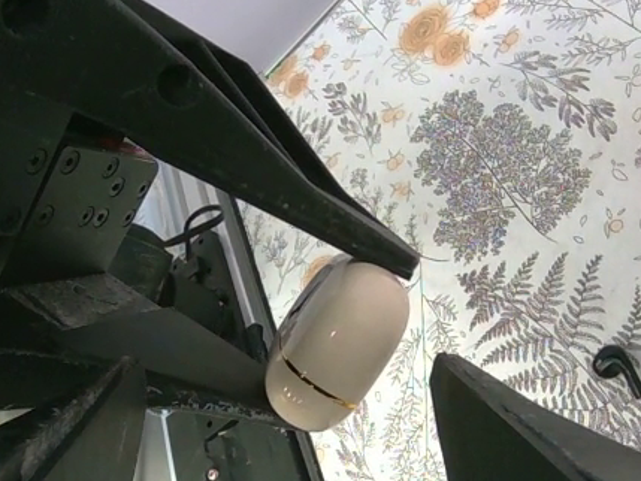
camera depth of the surface at 94,457:
10.6 cm.
camera-to-surface at 187,78 distance:
12.8 cm.
the surface at 197,185 camera distance:
67.7 cm.
depth reading for the surface at 565,448:
8.7 cm.
the surface at 175,392 z distance from camera:
15.5 cm.
